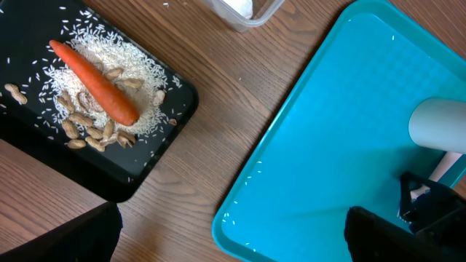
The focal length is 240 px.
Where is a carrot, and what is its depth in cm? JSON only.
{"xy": [112, 100], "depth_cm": 27.7}
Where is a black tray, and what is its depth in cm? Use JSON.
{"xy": [111, 172], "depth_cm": 32.8}
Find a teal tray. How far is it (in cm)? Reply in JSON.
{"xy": [333, 153], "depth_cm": 35.1}
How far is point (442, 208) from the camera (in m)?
0.28
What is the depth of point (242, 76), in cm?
31.9
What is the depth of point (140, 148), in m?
0.33
